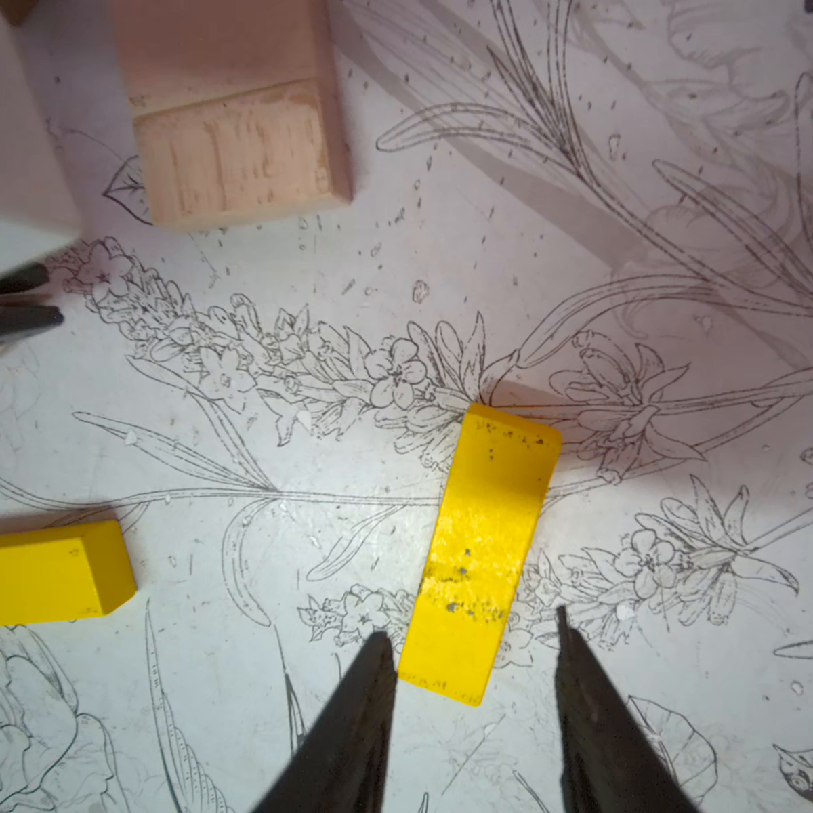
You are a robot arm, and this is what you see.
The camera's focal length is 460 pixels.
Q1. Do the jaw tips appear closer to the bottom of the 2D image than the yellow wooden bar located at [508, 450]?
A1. yes

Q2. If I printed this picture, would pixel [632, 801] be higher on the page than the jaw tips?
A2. no

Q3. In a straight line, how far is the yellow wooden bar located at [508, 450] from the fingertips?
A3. approx 55 mm

